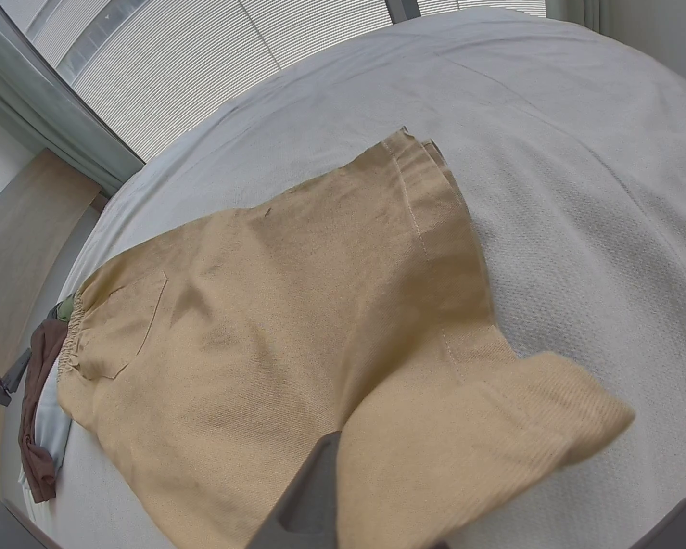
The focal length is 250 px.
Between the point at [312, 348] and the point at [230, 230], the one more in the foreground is the point at [312, 348].
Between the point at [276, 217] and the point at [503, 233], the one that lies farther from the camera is the point at [276, 217].
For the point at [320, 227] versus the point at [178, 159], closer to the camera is the point at [320, 227].
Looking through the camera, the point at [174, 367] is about 5.4 in away.
